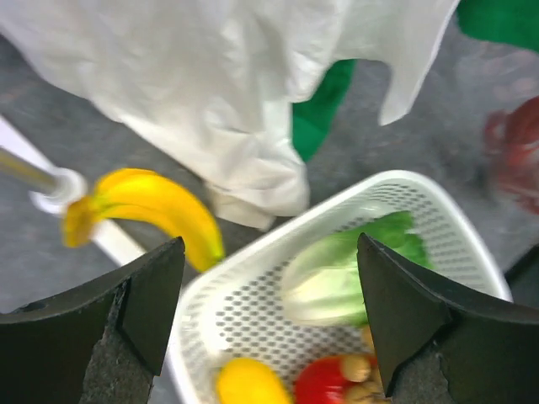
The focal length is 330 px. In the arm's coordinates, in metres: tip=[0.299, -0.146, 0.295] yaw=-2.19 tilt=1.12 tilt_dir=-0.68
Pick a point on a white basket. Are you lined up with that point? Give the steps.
White basket: pixel (229, 315)
Where the gripper would land if lowered straight down: (247, 268)
Error right in the image ≈ -0.020 m
Error up in the image ≈ -0.055 m
Image right, in the arm's axes = (cos(yaw), sin(yaw)) = (cos(-2.19), sin(-2.19)) = (-0.580, -0.814)
Image up, in the arm's axes = (-sin(yaw), cos(yaw)) = (0.814, -0.580)
Move = error right · image right + error up · image up = -0.020 · (-0.580, -0.814) + (-0.055) · (0.814, -0.580) = (-0.033, 0.048) m
New position = tip + move = (0.299, -0.146) + (-0.033, 0.048) = (0.266, -0.098) m
Distance to move = √((-0.033)² + 0.048²) = 0.058 m
Lined up (within 0.02 m)? 0.058 ≥ 0.02, so no
